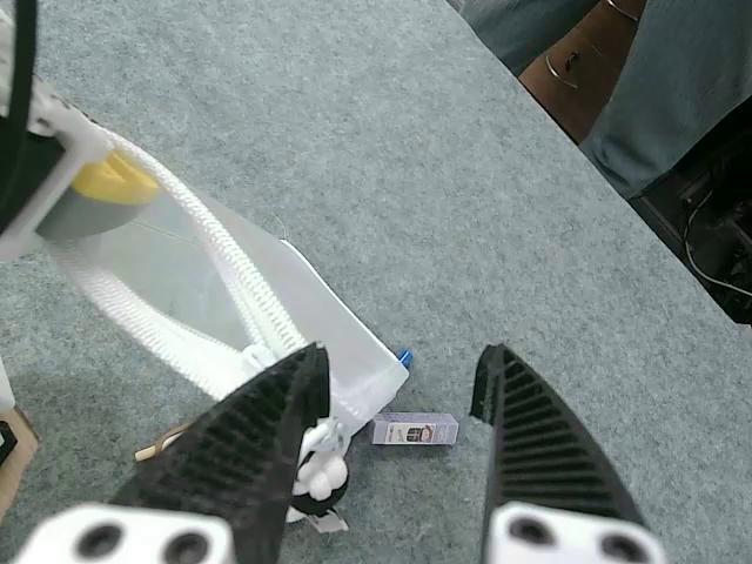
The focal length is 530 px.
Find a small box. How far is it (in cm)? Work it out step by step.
Position in the image: (415, 430)
Opposite edges: (414, 413), (414, 444)
Size in pixels = 444 - 413 = 31 px
Real size ≈ 2.0 cm
Distance from the camera = focal length × real size / size in pixels = 530 × 2.0 / 31 = 34.2 cm
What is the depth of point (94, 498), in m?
0.301
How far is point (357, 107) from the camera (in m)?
0.458
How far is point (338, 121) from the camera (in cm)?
44.6
